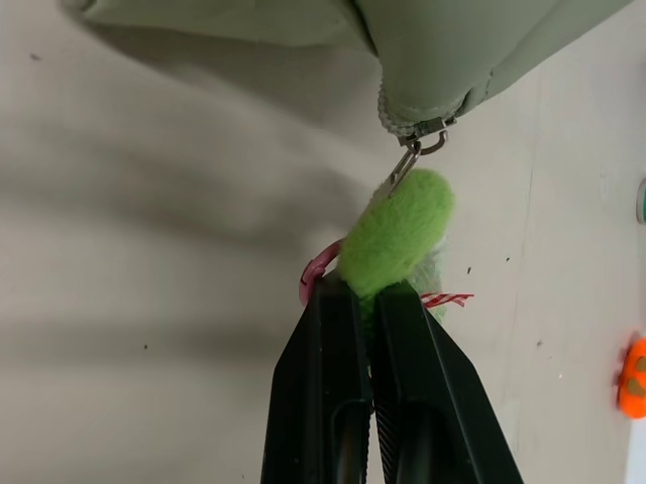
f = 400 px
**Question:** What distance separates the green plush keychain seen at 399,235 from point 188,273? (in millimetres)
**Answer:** 66

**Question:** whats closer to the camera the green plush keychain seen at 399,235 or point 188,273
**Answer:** green plush keychain seen at 399,235

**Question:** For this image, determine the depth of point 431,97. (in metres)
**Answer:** 0.074

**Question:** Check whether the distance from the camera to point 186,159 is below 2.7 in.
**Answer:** no

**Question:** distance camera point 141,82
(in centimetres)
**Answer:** 10.2

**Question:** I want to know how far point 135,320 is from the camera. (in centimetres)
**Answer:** 10.8

